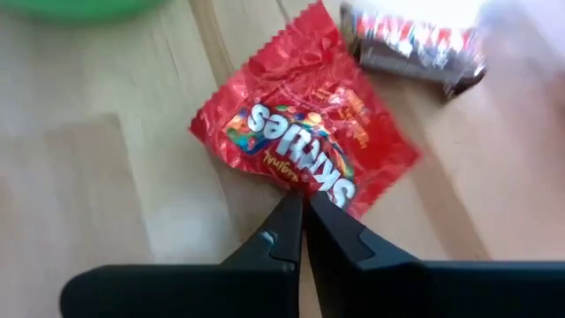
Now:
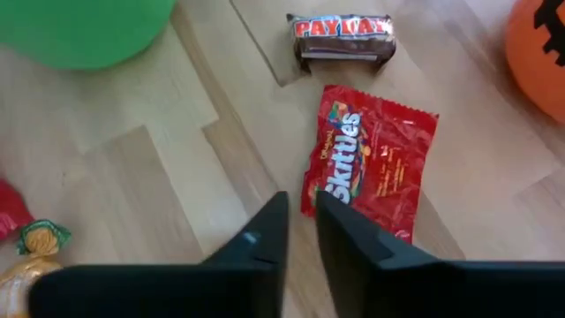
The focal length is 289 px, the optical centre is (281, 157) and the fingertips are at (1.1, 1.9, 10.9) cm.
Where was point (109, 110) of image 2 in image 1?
[67, 83]
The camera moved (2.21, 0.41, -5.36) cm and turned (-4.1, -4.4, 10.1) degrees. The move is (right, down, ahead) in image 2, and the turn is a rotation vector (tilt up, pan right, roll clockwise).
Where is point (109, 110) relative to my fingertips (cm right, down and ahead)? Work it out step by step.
Match in image 1: (67, 83)
Lens distortion: small
Without the rotation = (67, 83) rotated by (4.1, 4.4, -10.1) degrees = (86, 101)
Disparity in x = 86 - 109 = -23 px
Pixels from centre = 86 - 281 = -195 px
Depth = (focal length * move right - pixels from centre * move ahead) / disparity = (289 * 2.21 - (-195) * (-5.36)) / (-23) = (638.69 - 1045.2) / (-23) = -406.51 / (-23) = 17.7 cm
Right of the camera = (x - centre x) * depth / focal length = (109 - 281) * 17.7 / 289 = -10.5 cm
Down from the camera = (y - centre y) * depth / focal length = (110 - 157) * 17.7 / 289 = -2.9 cm
Offset = (right, down, depth) - fingertips = (-10.5, -2.9, 17.7) - (1.1, 1.9, 10.9) = (-11.6, -4.8, 6.8) cm
Would closing now pinch that exact spot? no
